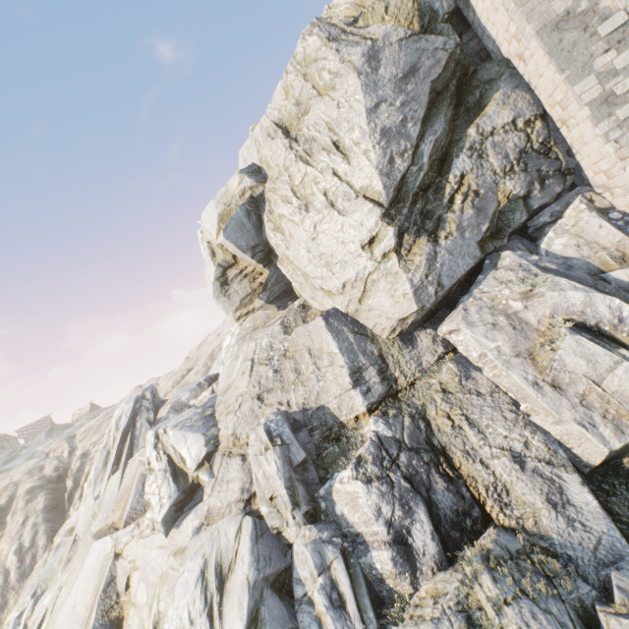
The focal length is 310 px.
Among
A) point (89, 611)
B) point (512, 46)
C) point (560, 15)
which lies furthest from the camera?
point (89, 611)

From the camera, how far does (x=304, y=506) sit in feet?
35.7

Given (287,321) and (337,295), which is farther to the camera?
(287,321)

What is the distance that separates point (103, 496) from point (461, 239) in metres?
24.2

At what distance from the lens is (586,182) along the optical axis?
12.7 meters

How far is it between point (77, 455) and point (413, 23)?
43602 mm

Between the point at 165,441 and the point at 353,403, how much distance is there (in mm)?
10851

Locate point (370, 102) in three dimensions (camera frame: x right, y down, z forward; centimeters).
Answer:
(220, -840, 1247)

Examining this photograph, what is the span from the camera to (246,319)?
21.2 m

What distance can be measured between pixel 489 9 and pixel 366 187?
8.10m

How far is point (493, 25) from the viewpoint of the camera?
1235 centimetres

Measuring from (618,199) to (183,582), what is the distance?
21.3m

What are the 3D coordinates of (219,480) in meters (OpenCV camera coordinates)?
(-4.20, 7.33, 13.91)

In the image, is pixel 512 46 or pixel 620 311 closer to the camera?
pixel 620 311

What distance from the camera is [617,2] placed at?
1003 cm

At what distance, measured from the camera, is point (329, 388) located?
1344cm

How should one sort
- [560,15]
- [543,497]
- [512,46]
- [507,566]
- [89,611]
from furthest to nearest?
[89,611] > [512,46] > [560,15] > [543,497] > [507,566]

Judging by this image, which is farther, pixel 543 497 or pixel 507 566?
pixel 543 497

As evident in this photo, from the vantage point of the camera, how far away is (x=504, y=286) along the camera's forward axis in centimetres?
1159

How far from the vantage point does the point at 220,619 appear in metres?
9.77

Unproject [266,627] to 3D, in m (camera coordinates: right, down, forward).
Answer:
(-1.36, 8.91, 8.95)

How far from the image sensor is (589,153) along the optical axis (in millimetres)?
11578

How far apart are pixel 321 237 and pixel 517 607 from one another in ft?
43.9
